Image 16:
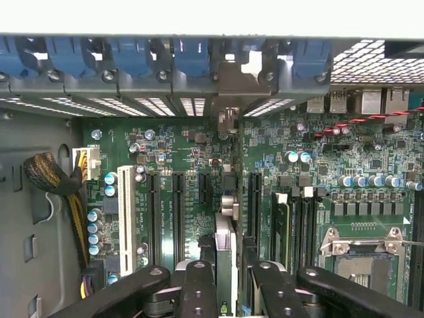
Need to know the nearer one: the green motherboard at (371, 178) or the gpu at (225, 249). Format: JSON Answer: {"answer": "gpu"}
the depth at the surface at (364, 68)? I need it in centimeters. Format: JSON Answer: {"answer_cm": 14.0}
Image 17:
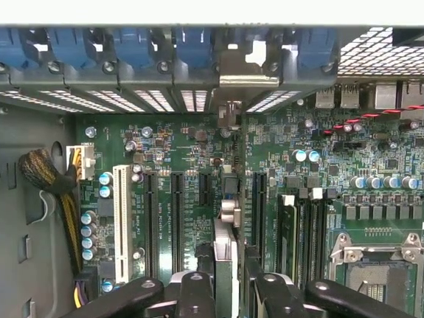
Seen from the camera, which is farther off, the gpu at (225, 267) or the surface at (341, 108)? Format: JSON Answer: {"answer": "surface at (341, 108)"}
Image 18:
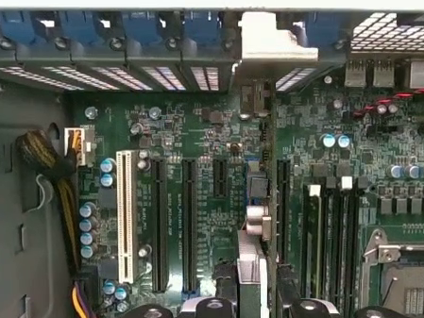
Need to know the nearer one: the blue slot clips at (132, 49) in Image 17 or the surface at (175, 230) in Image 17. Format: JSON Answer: {"answer": "blue slot clips at (132, 49) in Image 17"}
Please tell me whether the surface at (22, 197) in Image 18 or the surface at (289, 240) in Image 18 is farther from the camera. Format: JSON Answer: {"answer": "surface at (289, 240) in Image 18"}
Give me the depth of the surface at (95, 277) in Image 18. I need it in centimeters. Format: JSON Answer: {"answer_cm": 24.7}
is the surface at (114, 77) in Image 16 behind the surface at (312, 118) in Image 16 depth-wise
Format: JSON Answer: {"answer": false}
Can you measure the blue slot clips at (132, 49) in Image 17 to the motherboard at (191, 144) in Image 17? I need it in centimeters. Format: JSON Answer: {"answer_cm": 12.7}
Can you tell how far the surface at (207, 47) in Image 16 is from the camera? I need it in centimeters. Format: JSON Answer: {"answer_cm": 8.5}
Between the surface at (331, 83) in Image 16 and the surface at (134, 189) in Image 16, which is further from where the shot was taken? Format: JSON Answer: {"answer": "surface at (134, 189) in Image 16"}
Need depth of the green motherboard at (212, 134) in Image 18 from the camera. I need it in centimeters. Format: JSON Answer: {"answer_cm": 24.7}
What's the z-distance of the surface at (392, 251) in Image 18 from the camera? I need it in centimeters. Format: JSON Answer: {"answer_cm": 24.4}
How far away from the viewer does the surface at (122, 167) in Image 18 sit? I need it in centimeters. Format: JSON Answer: {"answer_cm": 23.6}
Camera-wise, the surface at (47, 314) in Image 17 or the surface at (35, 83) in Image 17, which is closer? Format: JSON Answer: {"answer": "surface at (35, 83) in Image 17"}
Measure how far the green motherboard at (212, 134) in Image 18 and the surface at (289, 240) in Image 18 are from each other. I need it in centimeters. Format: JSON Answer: {"answer_cm": 8.8}
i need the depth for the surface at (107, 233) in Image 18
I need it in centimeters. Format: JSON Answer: {"answer_cm": 25.3}
